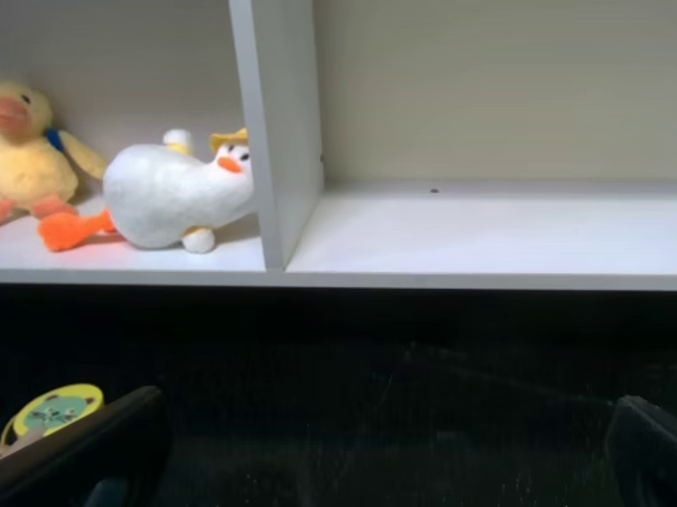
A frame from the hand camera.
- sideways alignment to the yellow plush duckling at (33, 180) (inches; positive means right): -12.3
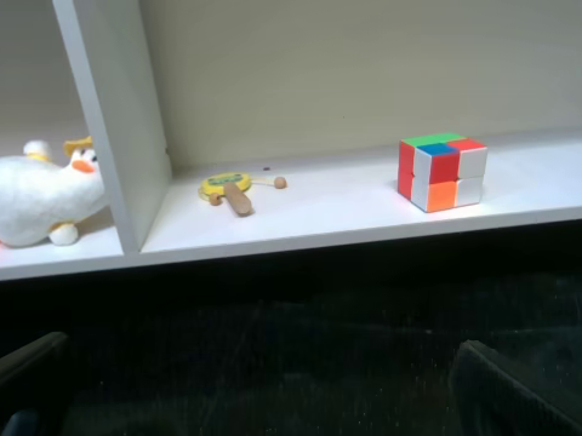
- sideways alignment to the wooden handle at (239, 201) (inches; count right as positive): -1.1
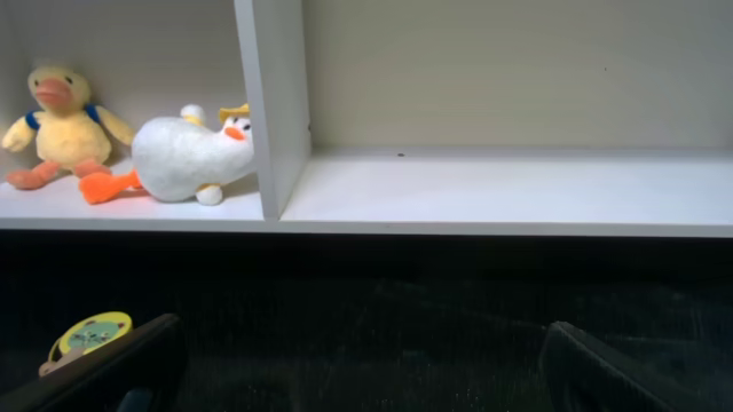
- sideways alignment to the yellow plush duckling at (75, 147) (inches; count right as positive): -12.3
